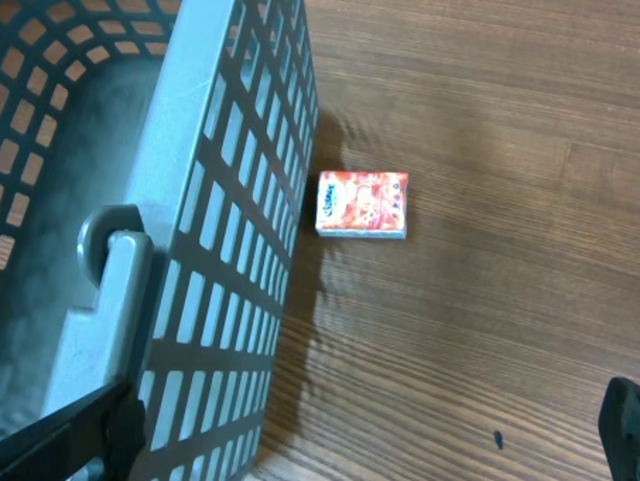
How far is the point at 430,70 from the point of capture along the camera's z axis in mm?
429

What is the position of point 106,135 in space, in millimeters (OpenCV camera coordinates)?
(-190, -95, 434)

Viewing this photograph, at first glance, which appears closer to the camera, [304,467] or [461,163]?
[304,467]

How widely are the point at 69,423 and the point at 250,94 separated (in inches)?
6.31

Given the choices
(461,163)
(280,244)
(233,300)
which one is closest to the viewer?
(233,300)

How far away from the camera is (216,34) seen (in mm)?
135

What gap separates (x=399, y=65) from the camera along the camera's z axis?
17.20 inches

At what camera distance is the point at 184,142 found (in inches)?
4.96

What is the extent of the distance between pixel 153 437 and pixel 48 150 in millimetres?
360

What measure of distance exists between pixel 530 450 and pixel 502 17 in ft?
1.285

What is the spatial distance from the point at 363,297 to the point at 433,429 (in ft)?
0.375

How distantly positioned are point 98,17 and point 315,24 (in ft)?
0.641

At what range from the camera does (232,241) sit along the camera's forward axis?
20.7cm

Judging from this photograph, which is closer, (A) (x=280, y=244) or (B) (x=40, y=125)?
(A) (x=280, y=244)

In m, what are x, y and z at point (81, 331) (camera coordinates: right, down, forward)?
(-0.052, 0.020, 0.106)

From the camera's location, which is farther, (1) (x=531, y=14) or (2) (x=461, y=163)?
(1) (x=531, y=14)

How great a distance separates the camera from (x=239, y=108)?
19.4 centimetres

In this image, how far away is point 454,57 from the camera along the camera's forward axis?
0.429 metres

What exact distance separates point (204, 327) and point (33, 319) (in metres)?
0.285

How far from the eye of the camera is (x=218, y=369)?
20.9 centimetres

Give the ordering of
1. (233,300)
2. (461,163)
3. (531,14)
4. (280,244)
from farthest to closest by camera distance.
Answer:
(531,14) > (461,163) > (280,244) > (233,300)

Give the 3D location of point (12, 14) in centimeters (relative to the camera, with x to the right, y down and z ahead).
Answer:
(-23.4, -17.3, 37.8)

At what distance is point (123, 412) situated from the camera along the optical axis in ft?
0.308
